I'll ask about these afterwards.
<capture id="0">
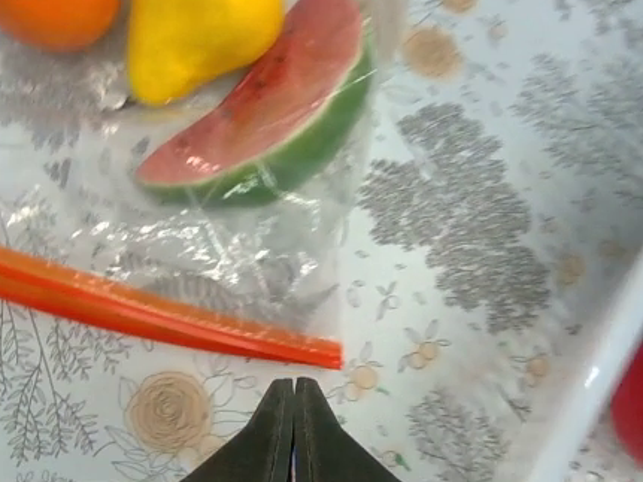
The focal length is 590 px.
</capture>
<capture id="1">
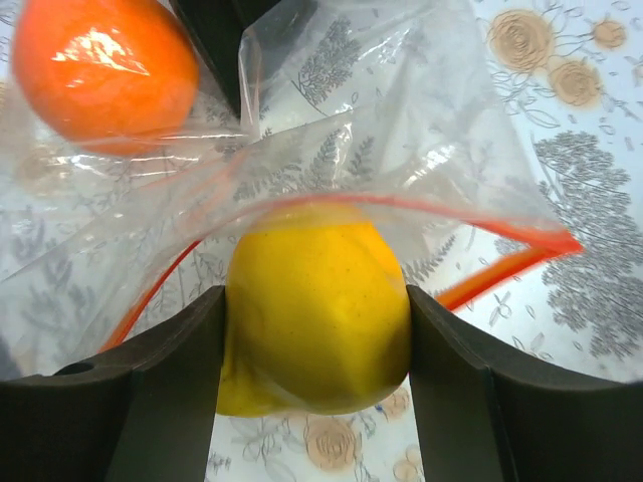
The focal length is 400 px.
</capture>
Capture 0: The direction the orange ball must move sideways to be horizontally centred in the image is right.
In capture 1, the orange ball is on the left.
